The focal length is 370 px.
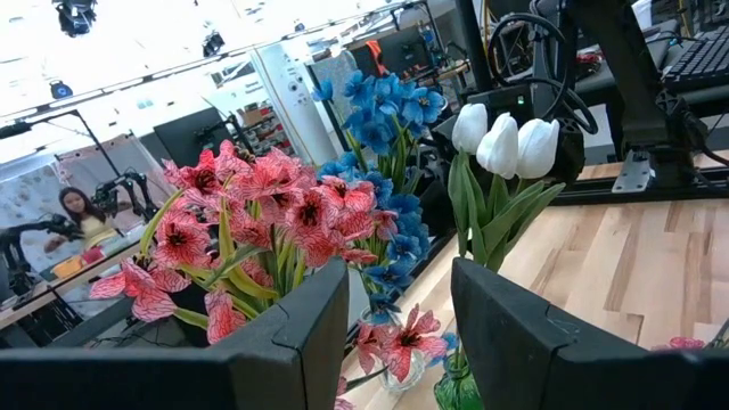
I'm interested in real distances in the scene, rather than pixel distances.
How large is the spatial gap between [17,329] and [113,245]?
654 millimetres

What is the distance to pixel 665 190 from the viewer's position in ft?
1.969

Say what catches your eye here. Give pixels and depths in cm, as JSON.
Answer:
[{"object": "green vase", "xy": [457, 391], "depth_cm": 37.5}]

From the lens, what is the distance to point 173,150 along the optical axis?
2.859 m

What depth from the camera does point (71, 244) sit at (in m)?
2.566

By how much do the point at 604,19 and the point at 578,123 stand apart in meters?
0.168

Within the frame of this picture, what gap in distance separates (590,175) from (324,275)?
813mm

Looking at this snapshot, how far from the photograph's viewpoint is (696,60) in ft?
2.794

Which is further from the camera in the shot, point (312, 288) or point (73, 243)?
point (73, 243)

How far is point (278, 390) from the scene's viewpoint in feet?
0.158

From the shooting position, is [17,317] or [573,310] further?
[17,317]

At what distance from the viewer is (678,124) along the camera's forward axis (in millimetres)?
552

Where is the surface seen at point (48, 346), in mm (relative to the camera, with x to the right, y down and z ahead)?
(-1945, 842, 2224)

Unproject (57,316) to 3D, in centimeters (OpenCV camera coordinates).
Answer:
(-198.6, 68.8, 233.6)

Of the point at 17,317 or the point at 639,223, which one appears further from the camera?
the point at 17,317

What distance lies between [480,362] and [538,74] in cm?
46.0

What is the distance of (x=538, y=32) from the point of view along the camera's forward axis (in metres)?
0.456

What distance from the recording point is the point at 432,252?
2.450ft
